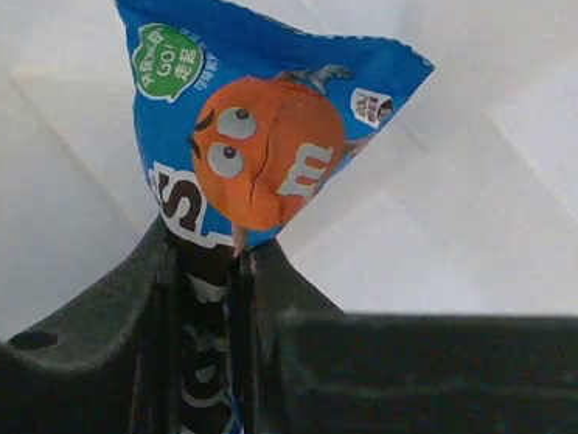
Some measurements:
Would you say the blue packet at x=263, y=120 or the spot at x=48, y=343 is farther from the camera? Answer: The blue packet at x=263, y=120
Is the spot at x=83, y=344 located more distant from the camera compared to the spot at x=83, y=97? Write 1 for yes and 0 for no. Answer: 0
How far does the spot at x=297, y=179 lie from the point of view of this shot? Answer: 112 mm
